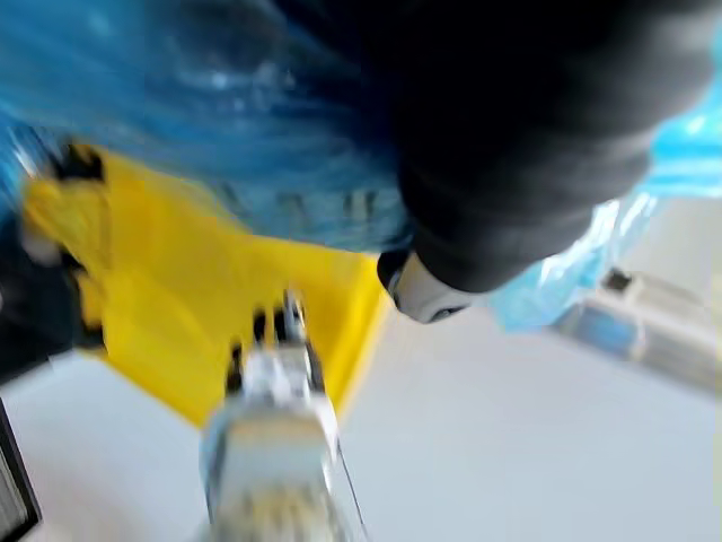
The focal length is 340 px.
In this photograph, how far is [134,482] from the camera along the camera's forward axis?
0.540 m

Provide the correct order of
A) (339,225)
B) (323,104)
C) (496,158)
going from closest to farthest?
(496,158) → (323,104) → (339,225)

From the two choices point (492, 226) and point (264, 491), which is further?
point (264, 491)

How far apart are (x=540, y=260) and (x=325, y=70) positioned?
6.4 cm

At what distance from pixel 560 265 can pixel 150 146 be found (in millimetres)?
135

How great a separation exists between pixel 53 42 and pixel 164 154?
0.031m

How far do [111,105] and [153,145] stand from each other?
0.040 feet

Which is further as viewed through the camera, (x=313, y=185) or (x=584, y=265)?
(x=584, y=265)

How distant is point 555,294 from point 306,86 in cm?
11.9

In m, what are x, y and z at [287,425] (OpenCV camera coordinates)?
(-0.040, 0.067, 0.157)

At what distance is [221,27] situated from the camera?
72mm

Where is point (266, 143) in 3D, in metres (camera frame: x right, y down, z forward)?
(-0.026, -0.034, 0.084)

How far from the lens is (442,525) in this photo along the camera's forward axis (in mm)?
369

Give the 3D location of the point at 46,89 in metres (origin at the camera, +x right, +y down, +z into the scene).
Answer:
(-0.082, -0.047, 0.083)

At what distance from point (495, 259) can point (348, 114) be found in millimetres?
47

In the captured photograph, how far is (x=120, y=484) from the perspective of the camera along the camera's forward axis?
55.8 cm

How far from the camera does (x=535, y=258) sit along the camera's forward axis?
7.5cm

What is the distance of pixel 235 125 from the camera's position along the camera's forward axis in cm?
8.2

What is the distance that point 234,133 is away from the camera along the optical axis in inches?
3.27

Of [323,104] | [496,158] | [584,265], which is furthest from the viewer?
[584,265]

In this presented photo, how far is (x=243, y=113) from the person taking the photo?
80mm

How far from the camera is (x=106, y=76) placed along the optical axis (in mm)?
80
